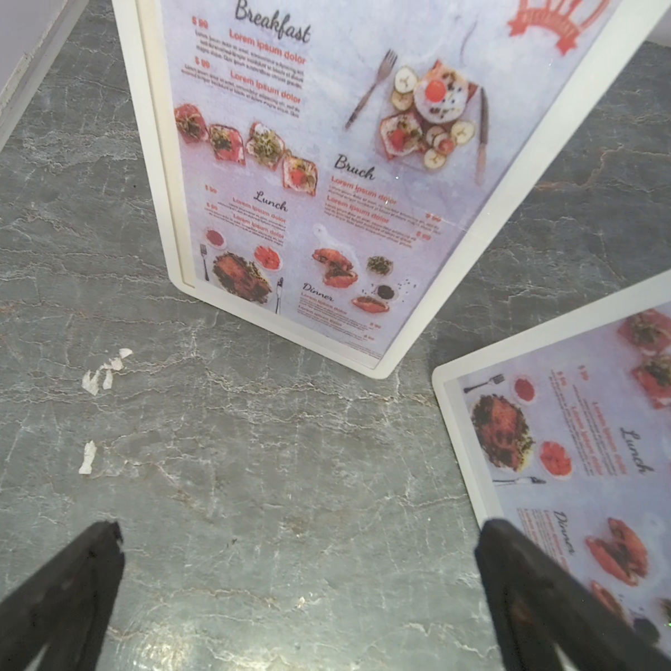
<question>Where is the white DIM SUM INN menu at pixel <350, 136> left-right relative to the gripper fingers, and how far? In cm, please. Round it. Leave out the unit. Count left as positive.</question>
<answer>-2</answer>
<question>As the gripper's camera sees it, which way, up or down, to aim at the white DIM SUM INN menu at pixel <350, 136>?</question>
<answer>up</answer>
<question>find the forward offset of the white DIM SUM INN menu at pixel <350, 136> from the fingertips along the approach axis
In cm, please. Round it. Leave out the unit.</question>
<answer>10</answer>
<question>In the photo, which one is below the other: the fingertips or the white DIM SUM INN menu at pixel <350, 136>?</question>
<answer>the fingertips</answer>
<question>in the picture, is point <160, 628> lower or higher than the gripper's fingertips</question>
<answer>lower</answer>
